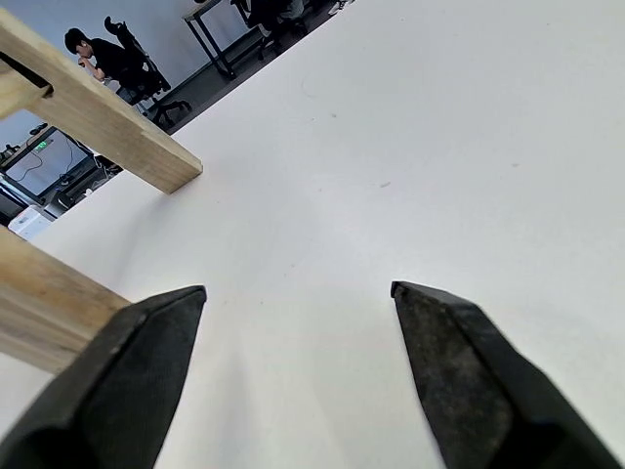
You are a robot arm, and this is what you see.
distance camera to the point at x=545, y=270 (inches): 3.9
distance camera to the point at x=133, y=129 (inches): 9.2
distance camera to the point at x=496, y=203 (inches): 4.7
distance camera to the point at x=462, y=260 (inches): 4.4
